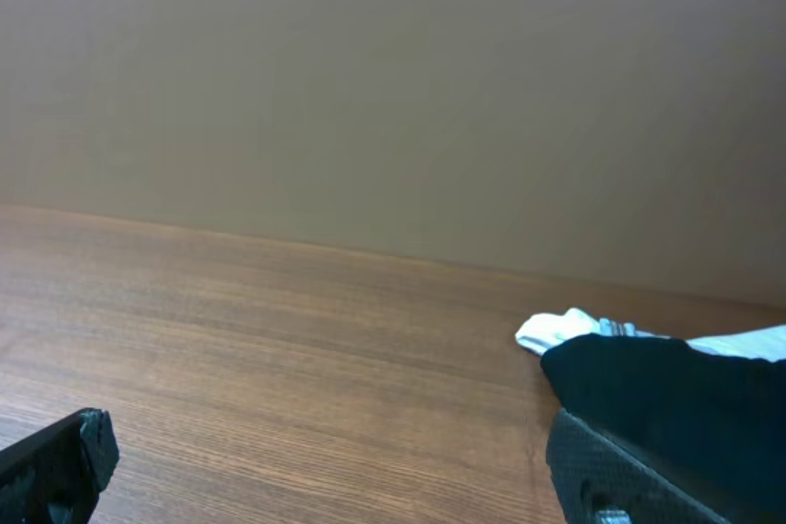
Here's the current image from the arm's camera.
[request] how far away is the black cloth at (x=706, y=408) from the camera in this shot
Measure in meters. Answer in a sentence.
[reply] It's roughly 0.351 metres from the lens.
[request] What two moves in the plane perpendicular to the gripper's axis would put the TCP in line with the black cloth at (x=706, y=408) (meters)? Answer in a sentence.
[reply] Shift 0.280 metres to the right and 0.176 metres down.
